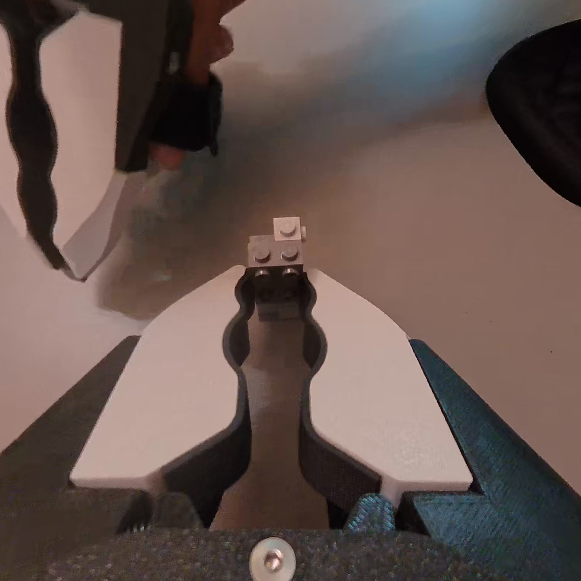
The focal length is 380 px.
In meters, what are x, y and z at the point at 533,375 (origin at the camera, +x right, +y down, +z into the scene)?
(0.108, 0.038, 0.173)

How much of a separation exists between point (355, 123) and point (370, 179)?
40mm

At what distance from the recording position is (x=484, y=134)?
0.742 feet

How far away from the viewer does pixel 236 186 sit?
206 millimetres

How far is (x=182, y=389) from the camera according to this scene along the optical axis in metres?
0.078

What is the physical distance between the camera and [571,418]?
16.7 centimetres

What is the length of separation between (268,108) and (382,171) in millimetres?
77

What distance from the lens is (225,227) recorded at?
196 mm

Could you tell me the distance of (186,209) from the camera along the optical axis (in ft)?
0.653

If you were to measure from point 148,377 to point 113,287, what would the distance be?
11.6 centimetres

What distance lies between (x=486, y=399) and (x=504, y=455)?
112 millimetres

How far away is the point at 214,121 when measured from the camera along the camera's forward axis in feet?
0.487

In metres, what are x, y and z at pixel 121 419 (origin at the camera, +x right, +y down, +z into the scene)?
(-0.032, 0.024, 0.071)

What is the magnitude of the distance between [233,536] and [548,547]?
4.5cm

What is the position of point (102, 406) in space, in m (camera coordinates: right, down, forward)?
(-0.037, 0.023, 0.073)

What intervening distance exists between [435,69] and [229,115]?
133 mm

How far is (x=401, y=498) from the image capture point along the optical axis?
6.2cm

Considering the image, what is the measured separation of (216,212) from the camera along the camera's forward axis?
199 millimetres
